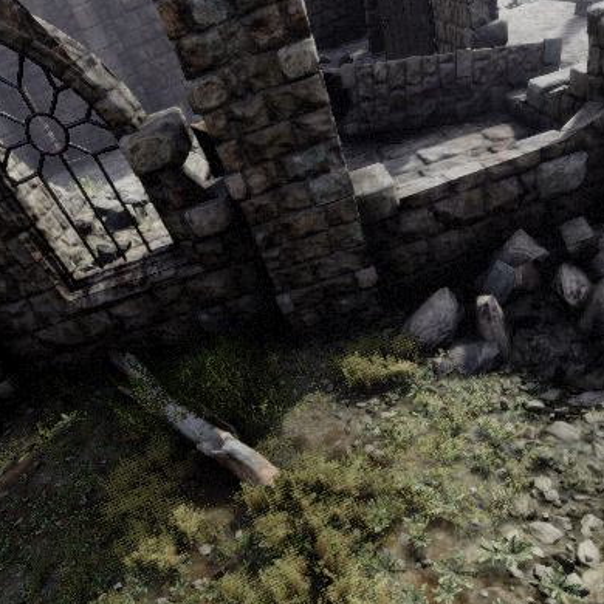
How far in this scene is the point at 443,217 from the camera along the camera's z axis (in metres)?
6.62

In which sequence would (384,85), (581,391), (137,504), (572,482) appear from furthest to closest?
(384,85)
(581,391)
(137,504)
(572,482)

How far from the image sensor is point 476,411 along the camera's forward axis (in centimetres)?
513

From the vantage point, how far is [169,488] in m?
4.86

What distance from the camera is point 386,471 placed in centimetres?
467

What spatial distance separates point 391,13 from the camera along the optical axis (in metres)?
15.1

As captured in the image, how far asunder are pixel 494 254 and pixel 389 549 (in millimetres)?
4224

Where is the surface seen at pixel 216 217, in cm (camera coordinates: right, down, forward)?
(-105, -99, 628)

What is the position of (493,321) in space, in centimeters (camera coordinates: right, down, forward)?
(221, 25, 567)

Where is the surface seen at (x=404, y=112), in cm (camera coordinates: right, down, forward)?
(220, -393, 1102)

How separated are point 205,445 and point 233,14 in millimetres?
4190

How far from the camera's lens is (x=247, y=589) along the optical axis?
3.75 metres

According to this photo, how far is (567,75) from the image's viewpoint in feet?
28.8

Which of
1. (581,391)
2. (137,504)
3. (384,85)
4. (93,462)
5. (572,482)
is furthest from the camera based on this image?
(384,85)

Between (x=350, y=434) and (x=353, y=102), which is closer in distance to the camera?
(x=350, y=434)

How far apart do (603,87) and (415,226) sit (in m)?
2.85

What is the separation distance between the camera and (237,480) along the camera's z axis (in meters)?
4.95

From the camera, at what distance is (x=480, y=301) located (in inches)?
232

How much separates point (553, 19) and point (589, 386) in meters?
17.2

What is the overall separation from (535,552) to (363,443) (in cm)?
190

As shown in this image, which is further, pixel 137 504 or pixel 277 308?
pixel 277 308

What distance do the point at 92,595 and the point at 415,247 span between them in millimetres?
5454

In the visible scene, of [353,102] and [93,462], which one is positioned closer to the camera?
[93,462]
